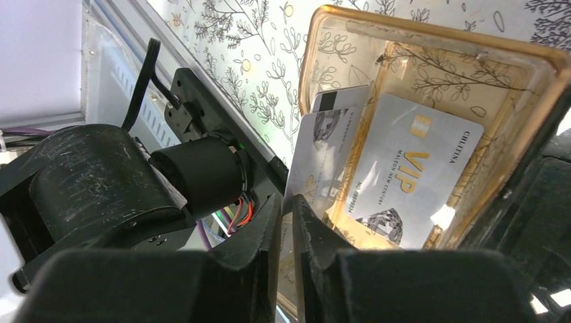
The camera is separated from the point at [142, 94] by 21.4 centimeters.
The camera sees the point at [217, 119] at a depth of 25.2 centimeters.
The depth of the point at [115, 150] is 16.7 centimeters.
The point at [273, 50] lies at a distance from the point at [217, 119] of about 8.0 centimeters.
